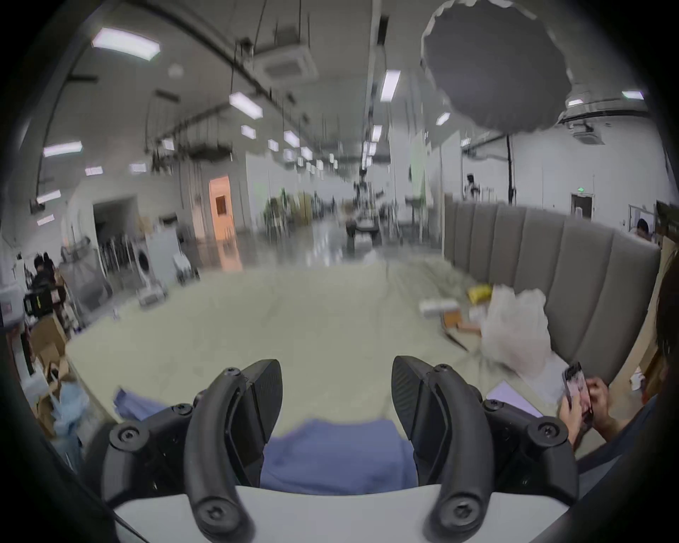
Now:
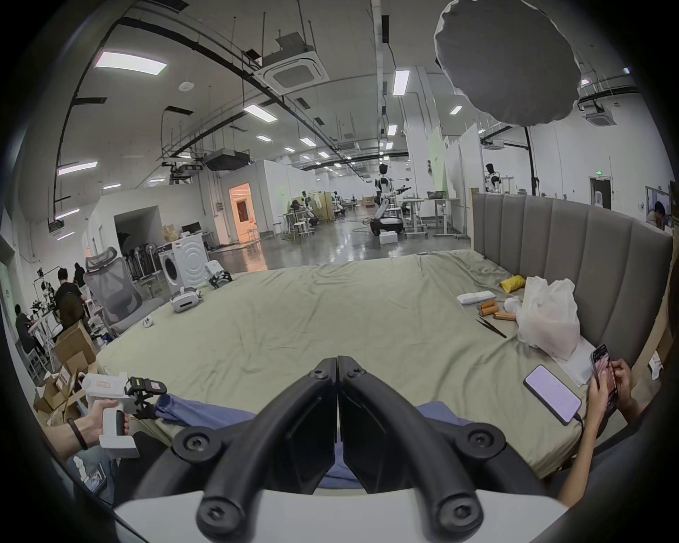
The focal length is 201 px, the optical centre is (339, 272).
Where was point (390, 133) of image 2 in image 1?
[375, 136]
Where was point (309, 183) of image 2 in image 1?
[290, 181]
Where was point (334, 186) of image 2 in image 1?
[314, 186]
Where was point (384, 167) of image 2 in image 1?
[364, 169]
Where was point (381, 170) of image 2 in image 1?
[360, 173]
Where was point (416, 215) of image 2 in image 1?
[393, 221]
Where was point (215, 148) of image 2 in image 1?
[199, 138]
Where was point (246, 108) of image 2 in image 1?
[233, 100]
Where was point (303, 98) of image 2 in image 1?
[291, 94]
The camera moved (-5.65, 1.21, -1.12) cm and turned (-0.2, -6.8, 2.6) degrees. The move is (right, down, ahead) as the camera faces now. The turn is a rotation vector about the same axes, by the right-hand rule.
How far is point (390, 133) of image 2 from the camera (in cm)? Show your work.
Match in image 1: (375, 136)
Lens distortion: too large to triangulate
Estimated depth ~ 588.9 cm
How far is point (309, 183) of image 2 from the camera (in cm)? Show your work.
Match in image 1: (290, 181)
Lens distortion: too large to triangulate
Estimated depth ~ 713.8 cm
